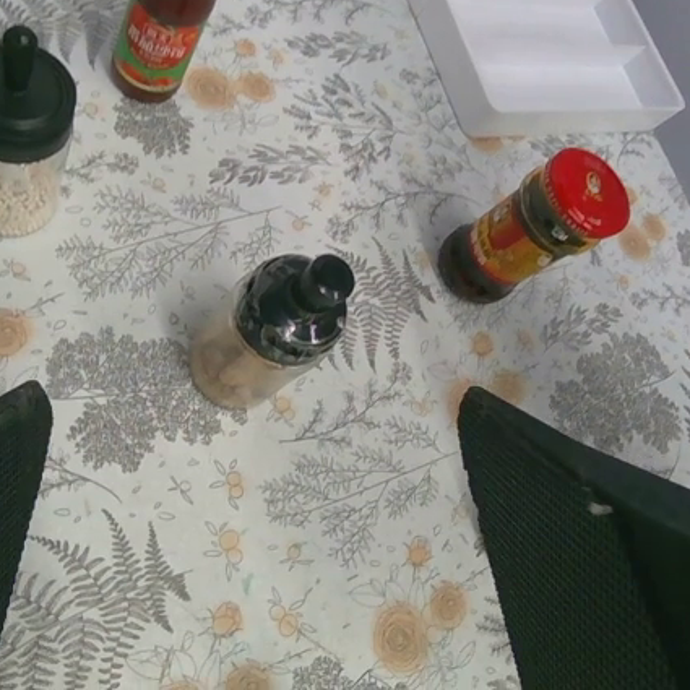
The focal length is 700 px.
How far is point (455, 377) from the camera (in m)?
0.527
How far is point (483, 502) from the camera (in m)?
0.134
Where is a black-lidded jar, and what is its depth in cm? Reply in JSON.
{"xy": [12, 81], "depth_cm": 34.1}
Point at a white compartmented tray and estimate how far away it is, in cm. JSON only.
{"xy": [533, 28], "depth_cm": 73.1}
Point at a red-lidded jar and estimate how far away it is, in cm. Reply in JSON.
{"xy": [565, 210], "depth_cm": 44.1}
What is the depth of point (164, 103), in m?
0.519
